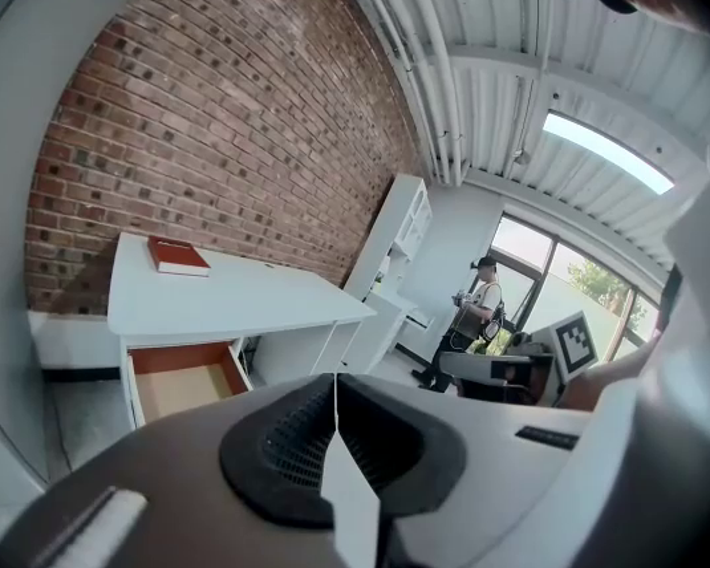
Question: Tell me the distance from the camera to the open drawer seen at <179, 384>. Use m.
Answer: 0.41 metres.

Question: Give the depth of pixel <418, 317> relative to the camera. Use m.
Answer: 2.14 metres.

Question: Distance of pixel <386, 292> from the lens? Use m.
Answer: 2.23 metres.

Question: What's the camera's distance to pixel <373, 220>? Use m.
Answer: 2.01 metres.

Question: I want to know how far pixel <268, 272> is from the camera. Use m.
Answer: 0.98 metres.

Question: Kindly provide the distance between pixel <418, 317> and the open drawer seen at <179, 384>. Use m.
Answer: 2.09 metres.

